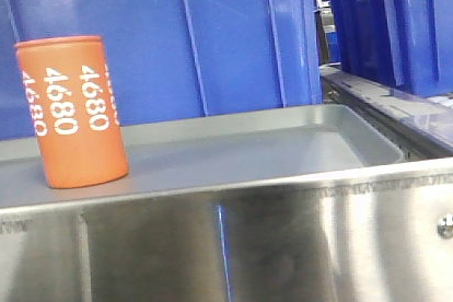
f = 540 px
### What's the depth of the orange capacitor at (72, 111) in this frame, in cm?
29.7 cm

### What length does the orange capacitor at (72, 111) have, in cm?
8.1 cm

